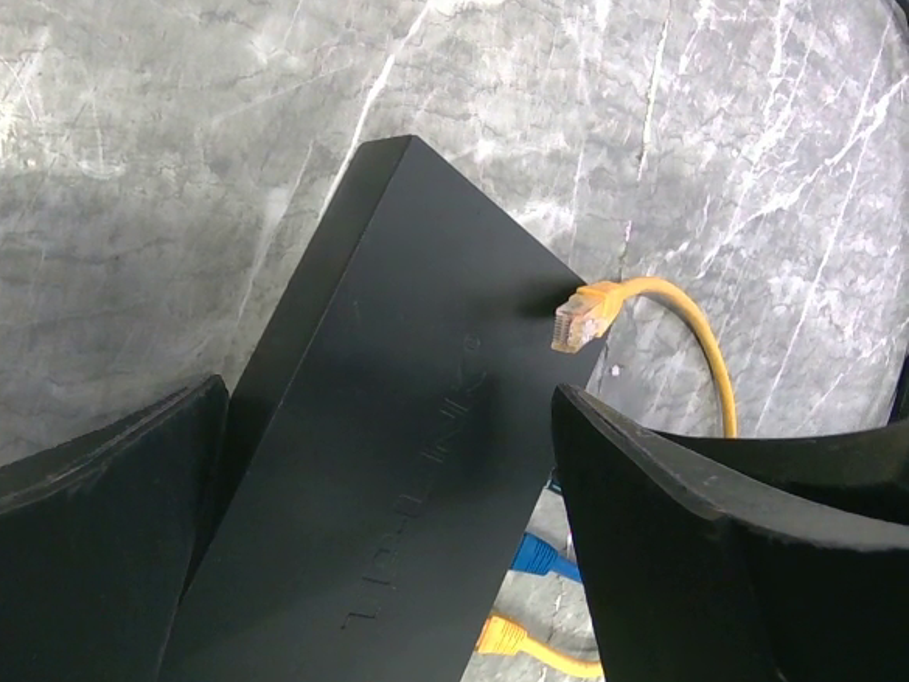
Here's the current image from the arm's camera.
Looking at the image, how far left or right of the fingertips is the blue plug? [cm] Digits only. Use signs: + is right.
5.1
